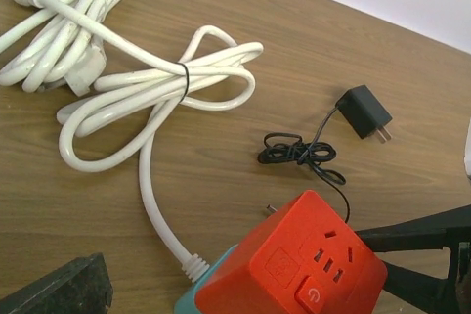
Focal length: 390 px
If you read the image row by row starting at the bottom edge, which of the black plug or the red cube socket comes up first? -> the red cube socket
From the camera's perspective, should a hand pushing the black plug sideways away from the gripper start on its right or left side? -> left
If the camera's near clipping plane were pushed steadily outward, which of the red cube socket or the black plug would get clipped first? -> the red cube socket
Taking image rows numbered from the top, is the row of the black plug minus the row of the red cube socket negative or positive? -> negative
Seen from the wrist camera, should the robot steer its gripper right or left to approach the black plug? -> right
